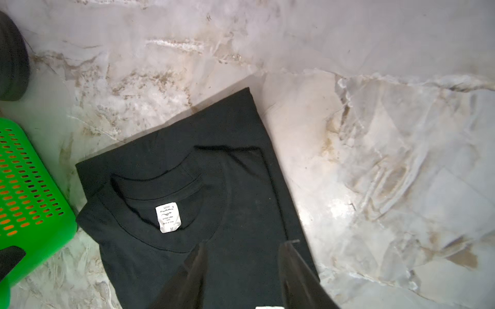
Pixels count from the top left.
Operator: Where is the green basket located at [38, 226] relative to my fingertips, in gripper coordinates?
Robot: Left by 10.7 inches, down by 3.8 inches and forward by 3.9 inches
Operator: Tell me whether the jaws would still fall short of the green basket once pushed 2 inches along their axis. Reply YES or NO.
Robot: YES
